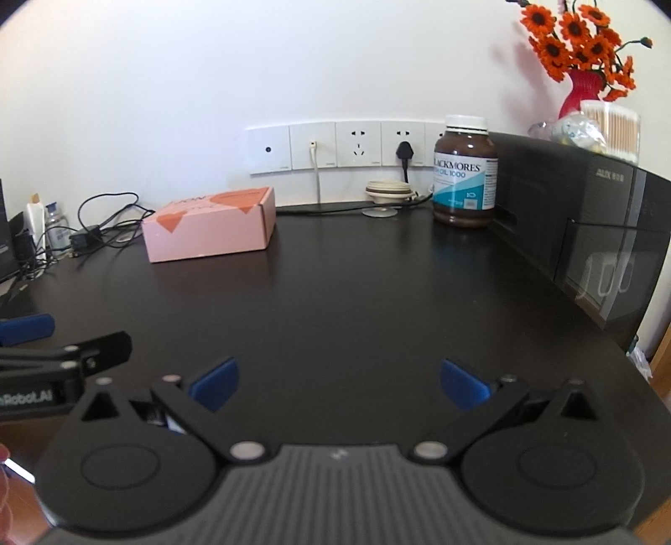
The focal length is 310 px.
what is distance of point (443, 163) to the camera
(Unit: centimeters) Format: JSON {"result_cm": 40.0}
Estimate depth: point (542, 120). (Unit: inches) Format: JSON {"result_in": 19.5}
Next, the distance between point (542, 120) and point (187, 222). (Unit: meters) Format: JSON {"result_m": 0.709}
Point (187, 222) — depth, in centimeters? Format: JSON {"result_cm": 35.8}
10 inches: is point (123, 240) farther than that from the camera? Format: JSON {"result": true}
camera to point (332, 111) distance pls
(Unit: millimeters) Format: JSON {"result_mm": 513}
